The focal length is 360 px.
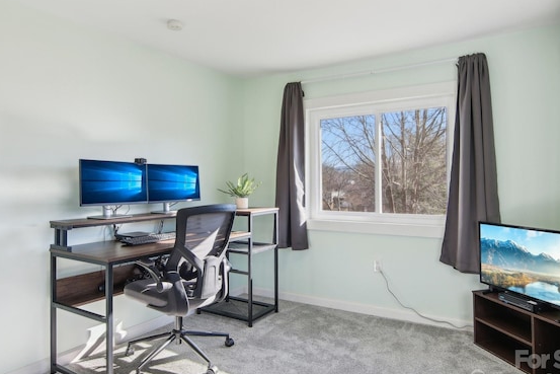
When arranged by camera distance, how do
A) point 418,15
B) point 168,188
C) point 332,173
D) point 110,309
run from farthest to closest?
point 332,173, point 168,188, point 418,15, point 110,309

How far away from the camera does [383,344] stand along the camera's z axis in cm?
272

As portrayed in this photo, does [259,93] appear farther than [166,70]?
Yes

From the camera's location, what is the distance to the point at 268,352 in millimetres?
2630

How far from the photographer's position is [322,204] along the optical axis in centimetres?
379

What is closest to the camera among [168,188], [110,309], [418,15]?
[110,309]

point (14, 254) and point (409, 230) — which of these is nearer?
point (14, 254)

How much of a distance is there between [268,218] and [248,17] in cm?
211

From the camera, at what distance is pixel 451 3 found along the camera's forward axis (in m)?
2.33

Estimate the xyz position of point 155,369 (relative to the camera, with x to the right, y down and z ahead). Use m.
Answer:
(-0.82, 1.20, 2.41)

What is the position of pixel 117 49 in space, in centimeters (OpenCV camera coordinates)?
(-126, -107, 292)

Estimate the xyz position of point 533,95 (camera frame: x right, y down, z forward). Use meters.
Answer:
(1.92, -0.69, 2.69)

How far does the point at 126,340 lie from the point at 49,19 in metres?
2.39

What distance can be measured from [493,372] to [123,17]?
11.2ft

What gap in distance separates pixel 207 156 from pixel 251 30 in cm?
138

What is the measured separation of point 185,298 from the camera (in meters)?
2.26

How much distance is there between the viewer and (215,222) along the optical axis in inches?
95.3

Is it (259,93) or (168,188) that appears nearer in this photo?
(168,188)

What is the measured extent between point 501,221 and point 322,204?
5.39ft

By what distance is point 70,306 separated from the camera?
2.31m

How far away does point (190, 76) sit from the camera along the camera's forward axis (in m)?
3.54

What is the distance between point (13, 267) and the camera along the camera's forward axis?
232 centimetres

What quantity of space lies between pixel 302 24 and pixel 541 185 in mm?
2141
